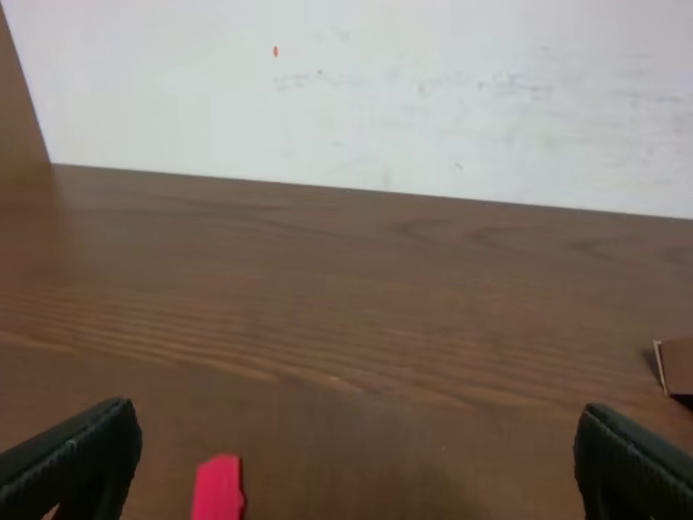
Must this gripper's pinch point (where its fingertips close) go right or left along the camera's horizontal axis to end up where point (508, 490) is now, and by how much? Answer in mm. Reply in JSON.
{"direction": "right", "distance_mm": 92}

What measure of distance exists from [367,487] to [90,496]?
210 millimetres

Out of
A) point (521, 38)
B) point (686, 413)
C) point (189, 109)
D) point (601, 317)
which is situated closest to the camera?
point (686, 413)

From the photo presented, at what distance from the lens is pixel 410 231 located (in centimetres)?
52.6

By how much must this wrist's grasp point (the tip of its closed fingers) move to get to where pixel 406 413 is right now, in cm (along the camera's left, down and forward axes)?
(-3.9, 6.8, 21.4)

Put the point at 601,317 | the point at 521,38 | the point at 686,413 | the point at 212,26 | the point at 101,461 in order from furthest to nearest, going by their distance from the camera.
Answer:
the point at 212,26
the point at 521,38
the point at 601,317
the point at 686,413
the point at 101,461

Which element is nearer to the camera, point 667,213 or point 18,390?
point 18,390

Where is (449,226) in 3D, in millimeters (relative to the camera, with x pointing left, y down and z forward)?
(-119, -39, 538)

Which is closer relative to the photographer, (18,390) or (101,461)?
(101,461)

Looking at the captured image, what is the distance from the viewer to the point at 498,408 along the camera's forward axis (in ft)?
1.029

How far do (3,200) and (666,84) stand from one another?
0.783 m

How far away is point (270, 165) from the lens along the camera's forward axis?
0.630 metres

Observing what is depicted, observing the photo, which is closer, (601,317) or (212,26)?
(601,317)

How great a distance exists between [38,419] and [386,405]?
22.5 cm

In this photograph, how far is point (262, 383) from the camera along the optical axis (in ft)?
1.083

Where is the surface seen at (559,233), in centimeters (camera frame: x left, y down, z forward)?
(-24.2, -3.0, 52.8)

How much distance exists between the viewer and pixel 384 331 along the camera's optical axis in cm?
38.1

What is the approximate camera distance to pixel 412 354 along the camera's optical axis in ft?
1.175

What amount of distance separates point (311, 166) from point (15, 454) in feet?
1.875

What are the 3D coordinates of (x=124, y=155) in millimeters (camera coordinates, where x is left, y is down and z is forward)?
(314, -148, 667)

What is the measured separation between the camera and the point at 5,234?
1.668ft

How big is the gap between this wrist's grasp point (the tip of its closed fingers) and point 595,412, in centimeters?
4.8

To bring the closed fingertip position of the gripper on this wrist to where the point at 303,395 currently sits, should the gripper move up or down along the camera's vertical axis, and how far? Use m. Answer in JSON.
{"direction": "down", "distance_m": 0.059}

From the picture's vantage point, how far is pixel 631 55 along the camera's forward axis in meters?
0.486

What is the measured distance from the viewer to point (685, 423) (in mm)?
303

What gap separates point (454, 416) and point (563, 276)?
22.0 centimetres

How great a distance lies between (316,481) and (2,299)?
0.330 metres
